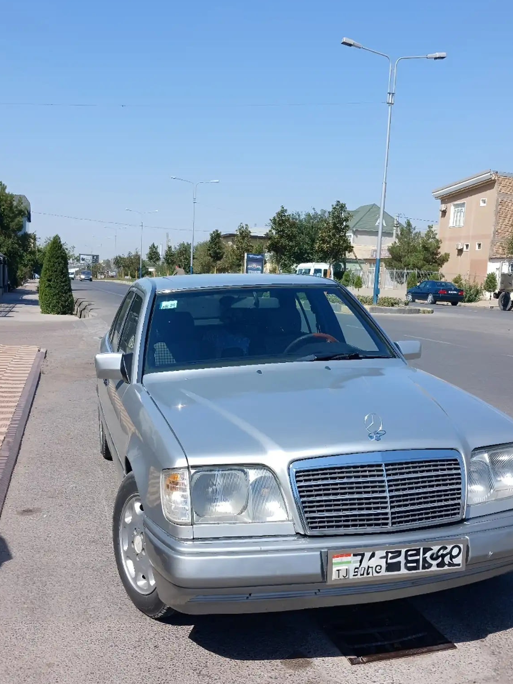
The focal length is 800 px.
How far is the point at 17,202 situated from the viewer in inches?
2420

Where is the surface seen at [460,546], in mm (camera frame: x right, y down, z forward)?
(846, 850, 3275)

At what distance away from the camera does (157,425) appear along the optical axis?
3612mm

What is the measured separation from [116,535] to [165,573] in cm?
95

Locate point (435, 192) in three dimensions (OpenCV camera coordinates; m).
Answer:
(15.19, -12.59, 68.36)

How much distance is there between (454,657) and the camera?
11.2 feet

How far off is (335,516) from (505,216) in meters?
58.7

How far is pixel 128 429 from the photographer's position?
14.1 ft

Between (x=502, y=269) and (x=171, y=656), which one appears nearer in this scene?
(x=171, y=656)

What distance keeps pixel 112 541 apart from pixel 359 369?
1.80 metres

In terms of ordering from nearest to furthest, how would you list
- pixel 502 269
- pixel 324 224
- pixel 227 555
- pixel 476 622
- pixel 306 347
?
pixel 227 555 < pixel 476 622 < pixel 306 347 < pixel 502 269 < pixel 324 224

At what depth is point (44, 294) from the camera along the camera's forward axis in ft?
86.5

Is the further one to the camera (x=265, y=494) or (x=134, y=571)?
(x=134, y=571)

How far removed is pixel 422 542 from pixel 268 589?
2.14 ft

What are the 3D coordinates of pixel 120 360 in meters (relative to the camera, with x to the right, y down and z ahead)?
(-0.79, 0.11, 4.69)

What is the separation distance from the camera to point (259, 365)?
450 cm

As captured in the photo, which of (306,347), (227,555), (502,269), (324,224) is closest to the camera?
(227,555)

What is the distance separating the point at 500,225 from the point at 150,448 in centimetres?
5841

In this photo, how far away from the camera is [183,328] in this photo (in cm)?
478

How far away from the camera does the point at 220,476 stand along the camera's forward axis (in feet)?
10.6

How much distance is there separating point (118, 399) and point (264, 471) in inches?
72.5

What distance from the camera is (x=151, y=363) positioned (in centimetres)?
458

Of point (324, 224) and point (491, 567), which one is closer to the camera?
point (491, 567)
